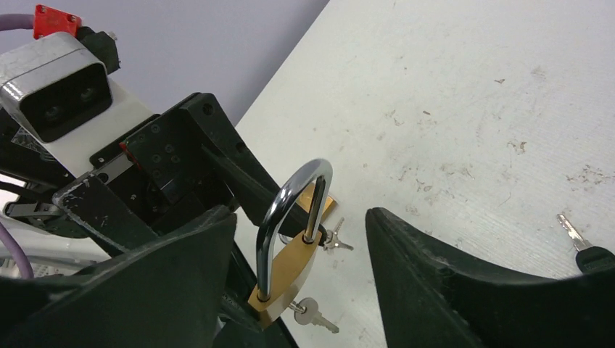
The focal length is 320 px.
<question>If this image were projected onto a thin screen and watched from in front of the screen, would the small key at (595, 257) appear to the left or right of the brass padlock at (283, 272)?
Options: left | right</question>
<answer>right</answer>
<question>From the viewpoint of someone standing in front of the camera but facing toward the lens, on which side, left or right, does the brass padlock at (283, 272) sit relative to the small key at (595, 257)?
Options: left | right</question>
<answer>right</answer>
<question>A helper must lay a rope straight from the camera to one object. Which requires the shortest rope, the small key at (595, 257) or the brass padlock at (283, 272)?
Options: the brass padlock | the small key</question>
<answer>the brass padlock</answer>
